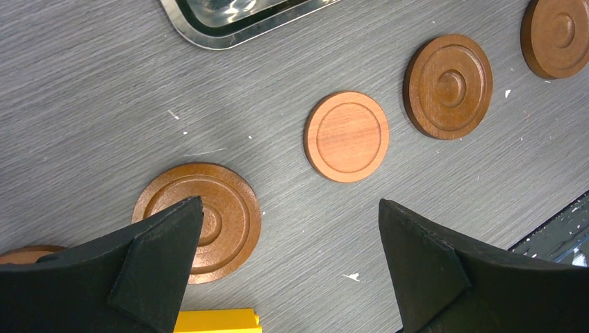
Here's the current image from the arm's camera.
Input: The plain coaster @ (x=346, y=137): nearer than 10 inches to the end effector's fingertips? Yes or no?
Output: Yes
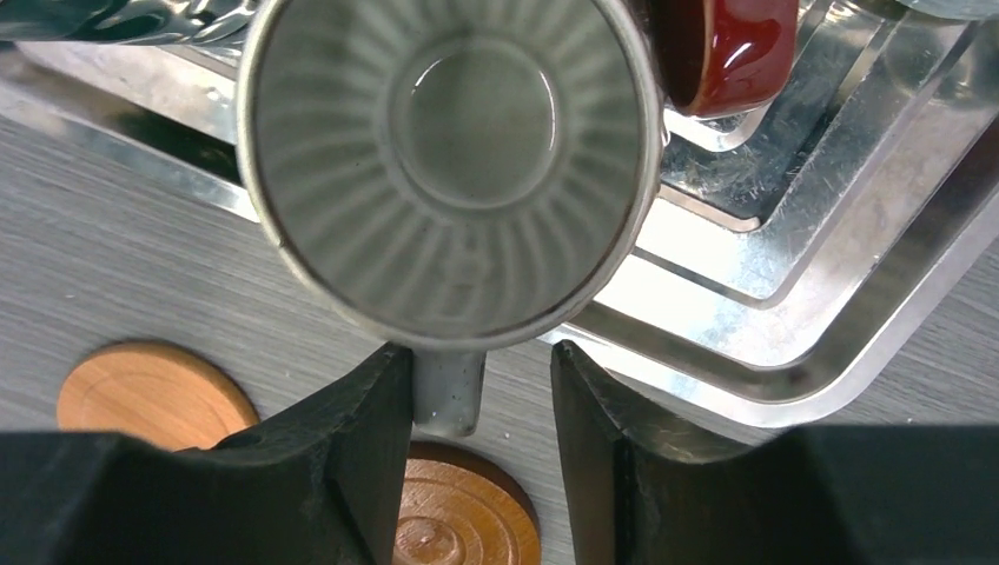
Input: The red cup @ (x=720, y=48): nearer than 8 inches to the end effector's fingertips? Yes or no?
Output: Yes
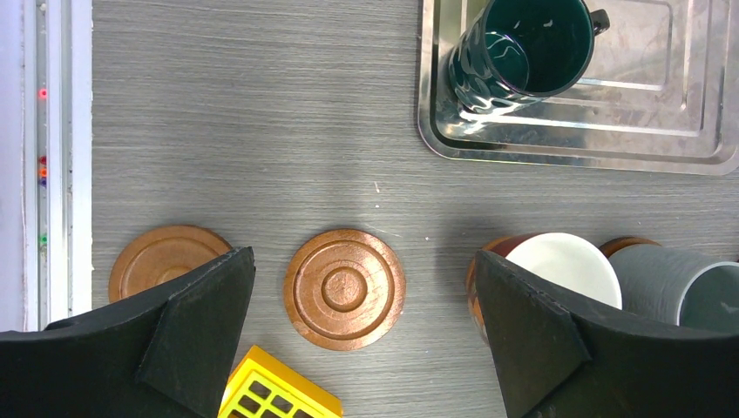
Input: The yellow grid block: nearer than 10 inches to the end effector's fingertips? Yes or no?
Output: Yes
